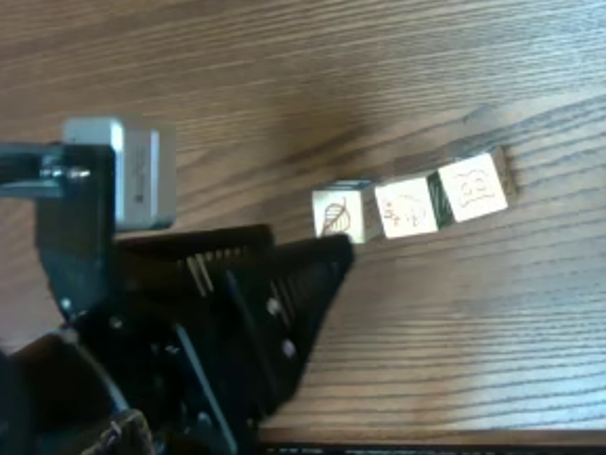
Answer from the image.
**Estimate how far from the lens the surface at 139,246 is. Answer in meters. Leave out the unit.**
0.319

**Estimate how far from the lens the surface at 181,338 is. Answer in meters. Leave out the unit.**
0.260

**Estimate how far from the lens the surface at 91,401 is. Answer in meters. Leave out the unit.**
0.255

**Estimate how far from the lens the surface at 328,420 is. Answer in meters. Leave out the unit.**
0.463

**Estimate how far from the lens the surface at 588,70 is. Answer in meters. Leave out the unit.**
0.327

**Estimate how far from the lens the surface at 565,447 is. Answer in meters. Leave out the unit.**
0.384

